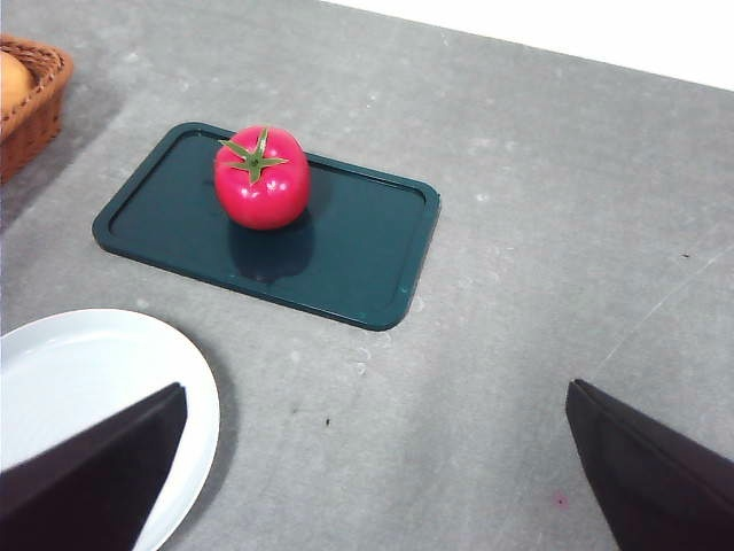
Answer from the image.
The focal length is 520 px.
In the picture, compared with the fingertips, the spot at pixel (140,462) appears lower.
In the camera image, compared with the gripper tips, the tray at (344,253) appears higher.
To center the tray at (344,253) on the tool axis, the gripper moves 1.1 inches to the left and 2.7 inches down.
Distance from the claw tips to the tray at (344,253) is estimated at 12.5 inches.
